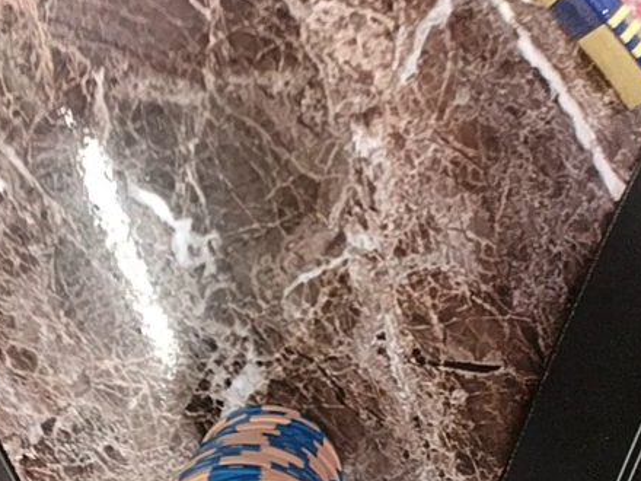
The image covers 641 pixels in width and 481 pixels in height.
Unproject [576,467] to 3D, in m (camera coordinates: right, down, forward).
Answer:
(0.082, 0.069, 0.132)

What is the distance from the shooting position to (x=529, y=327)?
0.432 ft

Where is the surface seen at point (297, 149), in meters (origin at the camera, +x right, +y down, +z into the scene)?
(-0.006, -0.023, 0.128)

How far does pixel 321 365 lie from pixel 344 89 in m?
0.073

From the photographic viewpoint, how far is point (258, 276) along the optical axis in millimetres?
128

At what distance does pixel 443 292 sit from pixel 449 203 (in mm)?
23

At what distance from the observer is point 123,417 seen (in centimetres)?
12.7

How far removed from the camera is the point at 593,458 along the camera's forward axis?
13.2 cm

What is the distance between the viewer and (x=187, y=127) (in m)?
0.126

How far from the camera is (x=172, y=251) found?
0.416ft

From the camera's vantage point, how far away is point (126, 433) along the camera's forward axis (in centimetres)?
12.7

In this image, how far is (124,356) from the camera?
12.7 centimetres

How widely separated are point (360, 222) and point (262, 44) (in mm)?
54

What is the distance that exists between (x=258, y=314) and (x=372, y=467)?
2.15 inches

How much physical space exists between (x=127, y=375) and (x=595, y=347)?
13.5 centimetres

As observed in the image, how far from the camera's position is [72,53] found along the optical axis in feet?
0.406

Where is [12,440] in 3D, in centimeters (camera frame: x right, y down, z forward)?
(-9.5, 6.2, 12.6)

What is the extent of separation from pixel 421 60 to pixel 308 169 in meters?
0.044
